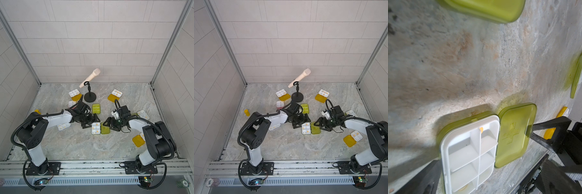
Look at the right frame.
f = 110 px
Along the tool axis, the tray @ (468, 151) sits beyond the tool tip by 1.6 cm.
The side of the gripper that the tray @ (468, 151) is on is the left.
